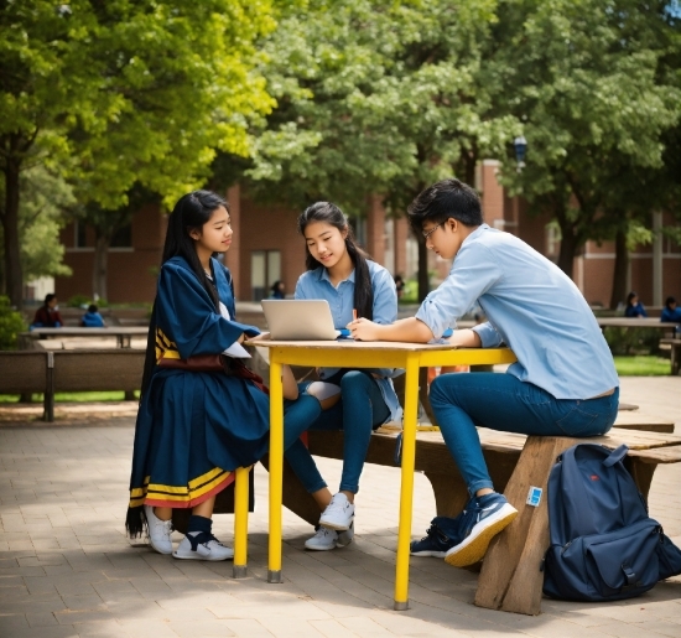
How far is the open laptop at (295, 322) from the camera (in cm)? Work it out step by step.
Endpoints: (261, 302), (340, 332)
True span ~ 36.3 cm
Span in pixels = sqrt((340 - 261)**2 + (332 - 302)**2) = 85 px
Focal length ~ 1260 px
Depth = focal length * true span / span in pixels = 1260 * 36.3 / 85 = 538.1 cm
